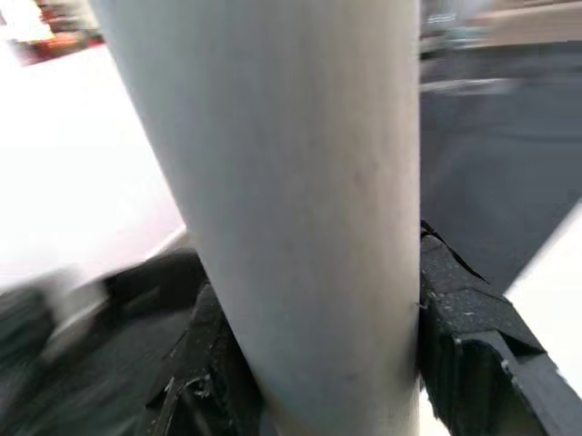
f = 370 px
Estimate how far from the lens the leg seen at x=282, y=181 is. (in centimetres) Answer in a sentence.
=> The distance from the camera to the leg seen at x=282, y=181 is 4.9 centimetres.
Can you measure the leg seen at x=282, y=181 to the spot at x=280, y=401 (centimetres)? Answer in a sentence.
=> The segment joining the leg seen at x=282, y=181 and the spot at x=280, y=401 has a length of 4.3 centimetres.
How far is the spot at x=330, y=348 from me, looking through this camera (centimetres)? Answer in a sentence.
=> The depth of the spot at x=330, y=348 is 5.7 centimetres.
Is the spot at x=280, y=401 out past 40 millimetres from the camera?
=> yes
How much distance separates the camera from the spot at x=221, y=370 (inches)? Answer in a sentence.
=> Along the camera's viewing axis, the spot at x=221, y=370 is 2.5 inches out.
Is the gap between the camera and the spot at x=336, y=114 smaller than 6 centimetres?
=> yes
